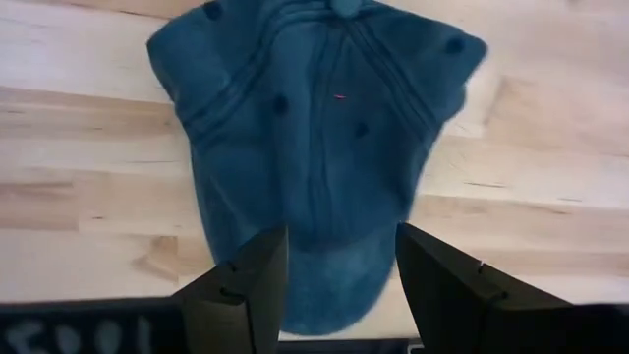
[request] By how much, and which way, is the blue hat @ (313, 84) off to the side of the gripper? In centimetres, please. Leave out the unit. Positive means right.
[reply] -1.3
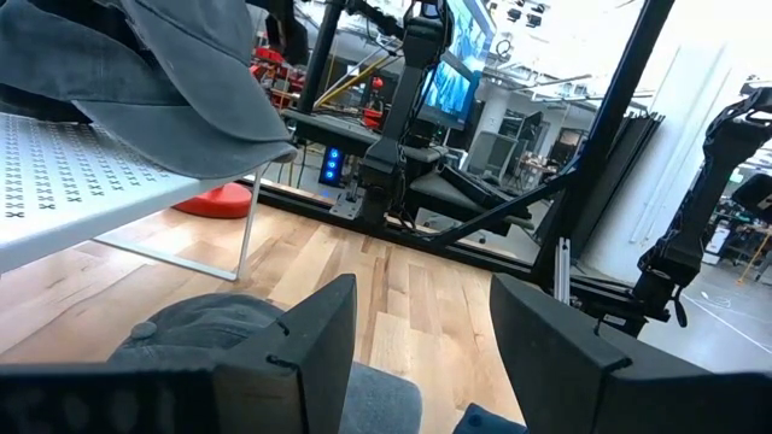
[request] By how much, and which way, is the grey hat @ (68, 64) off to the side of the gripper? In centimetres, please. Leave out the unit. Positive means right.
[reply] -24.4
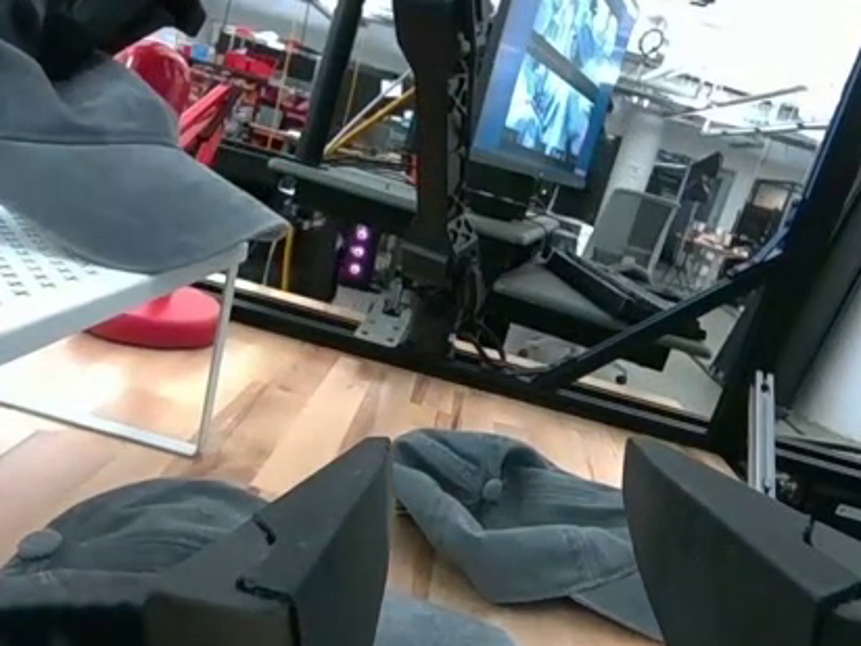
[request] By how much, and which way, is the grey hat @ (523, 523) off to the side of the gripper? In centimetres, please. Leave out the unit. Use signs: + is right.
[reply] 4.1
